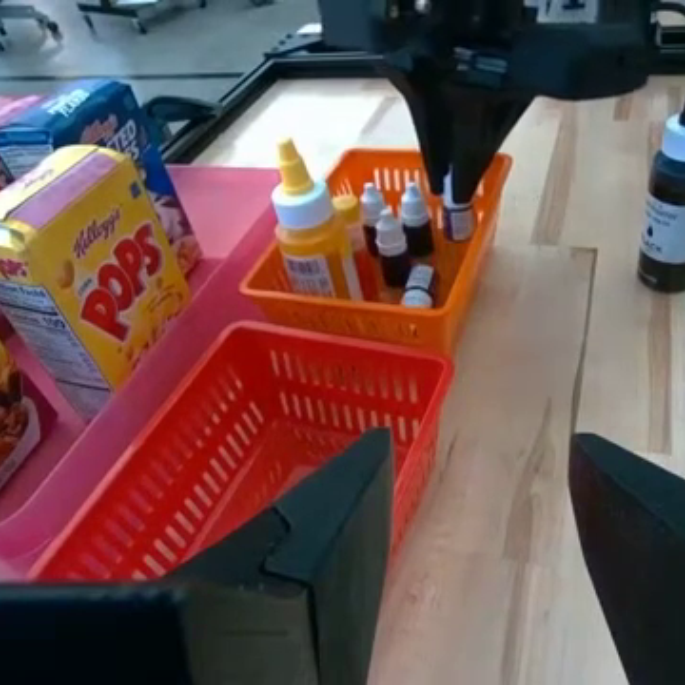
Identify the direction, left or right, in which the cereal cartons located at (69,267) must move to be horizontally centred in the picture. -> right
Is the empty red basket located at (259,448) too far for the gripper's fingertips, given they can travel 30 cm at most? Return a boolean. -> false
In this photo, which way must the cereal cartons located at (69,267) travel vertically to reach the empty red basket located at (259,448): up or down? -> down
